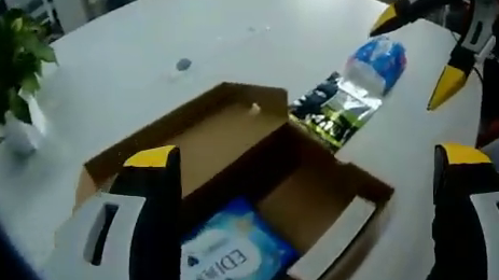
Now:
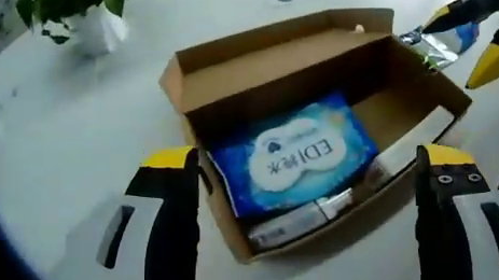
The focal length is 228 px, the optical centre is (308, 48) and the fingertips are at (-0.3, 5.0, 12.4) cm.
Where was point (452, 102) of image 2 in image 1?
[372, 189]
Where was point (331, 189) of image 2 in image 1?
out of view
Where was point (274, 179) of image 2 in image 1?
out of view
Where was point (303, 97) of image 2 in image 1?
[206, 208]
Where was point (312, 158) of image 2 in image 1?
[229, 269]
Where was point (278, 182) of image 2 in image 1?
out of view
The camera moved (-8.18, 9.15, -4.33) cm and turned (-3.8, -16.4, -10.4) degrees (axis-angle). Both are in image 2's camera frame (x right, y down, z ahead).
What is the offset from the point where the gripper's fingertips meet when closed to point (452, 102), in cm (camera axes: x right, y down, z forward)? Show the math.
Match in image 1: (372, 189)
Lens distortion: too large to triangulate
Estimated depth ≈ 24.2 cm
Right of the camera ≈ 18.3 cm
Down from the camera ≈ 6.9 cm
From the fingertips = (right, down, depth) - fingertips = (18.3, 6.9, 24.2) - (-0.3, 5.0, 12.4) = (18.6, 1.9, 11.8) cm
If I closed now, would that point be between the fingertips? no
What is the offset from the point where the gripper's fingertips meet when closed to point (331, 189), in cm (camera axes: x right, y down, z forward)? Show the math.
Match in image 1: out of view, so can't triangulate
Estimated depth ≈ 20.2 cm
Right of the camera ≈ 2.4 cm
Down from the camera ≈ 14.5 cm
From the fingertips = (right, down, depth) - fingertips = (2.4, 14.5, 20.2) - (-0.3, 5.0, 12.4) = (2.7, 9.5, 7.8) cm
If I closed now, would that point be between the fingertips? no
